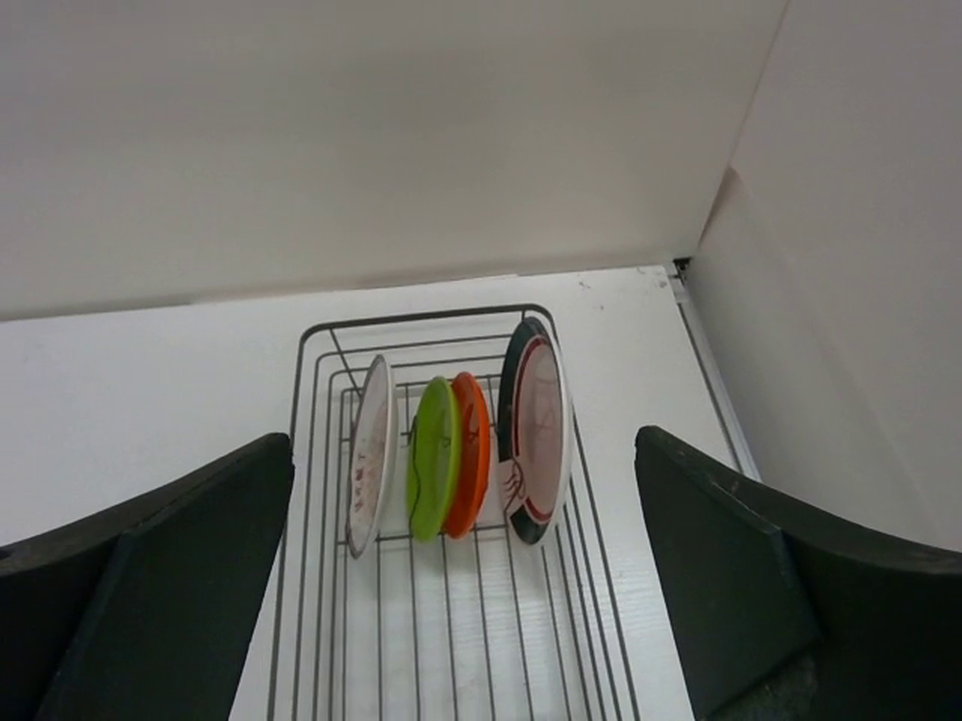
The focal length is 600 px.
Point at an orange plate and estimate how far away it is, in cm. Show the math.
Location: (475, 434)
Edges: (464, 534), (474, 377)
Size in the image = sqrt((474 - 464)**2 + (534 - 377)**2) = 157 px
Real size ~ 13.5 cm
Distance from the camera = focal length * real size / size in the image = 600 * 13.5 / 157 = 51.6 cm
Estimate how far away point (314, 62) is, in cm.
53.0
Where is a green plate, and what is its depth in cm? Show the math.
Location: (432, 454)
Edges: (427, 540), (441, 377)
Size in the image = sqrt((441 - 427)**2 + (540 - 377)**2) = 164 px
Real size ~ 14.6 cm
Distance from the camera = focal length * real size / size in the image = 600 * 14.6 / 164 = 53.4 cm
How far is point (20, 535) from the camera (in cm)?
58.6
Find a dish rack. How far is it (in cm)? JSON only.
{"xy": [486, 624], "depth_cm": 52.6}
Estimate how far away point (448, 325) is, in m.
0.724
